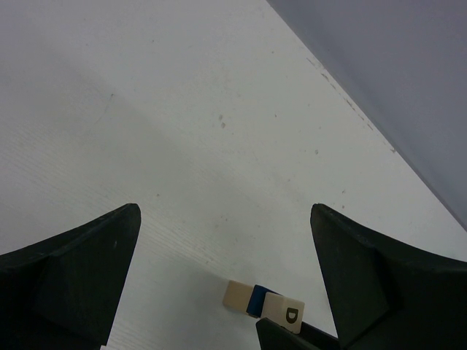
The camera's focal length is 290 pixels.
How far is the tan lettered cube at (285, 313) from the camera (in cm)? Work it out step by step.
Physical size ≈ 4.0 cm
Endpoints: (263, 307), (301, 318)
Size in the image = √((301 - 263)² + (318 - 307)²) = 40 px
Distance from the camera = focal length · physical size / size in the image = 290 · 4.0 / 40 = 29.0 cm
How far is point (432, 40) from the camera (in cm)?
45.2
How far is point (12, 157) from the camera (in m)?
0.275
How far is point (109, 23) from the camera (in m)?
0.344
